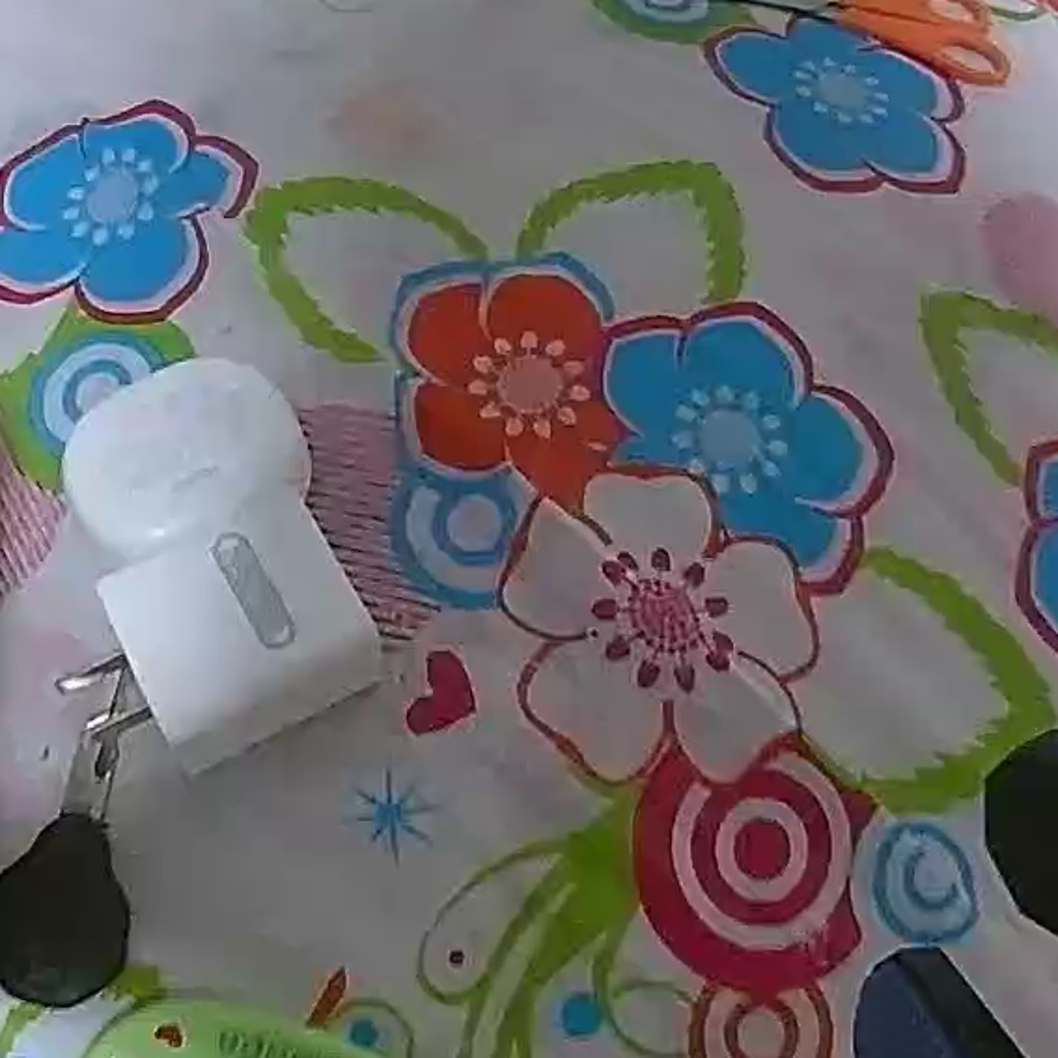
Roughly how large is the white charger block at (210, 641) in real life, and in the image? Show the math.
Real span ≈ 4.5 cm
Endpoints: (136, 680), (344, 574)
Apparent span = √((344 - 136)² + (680 - 574)²) = 233 px
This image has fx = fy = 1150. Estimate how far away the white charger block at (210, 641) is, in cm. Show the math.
Depth = focal length × real span / apparent span = 1150 × 4.5 / 233 = 22.2 cm
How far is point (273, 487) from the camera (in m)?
0.23
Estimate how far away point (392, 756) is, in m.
0.23
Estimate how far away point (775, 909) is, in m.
0.22
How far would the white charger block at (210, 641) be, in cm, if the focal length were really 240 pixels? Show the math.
Depth = focal length × real span / apparent span = 240 × 4.5 / 233 = 4.6 cm
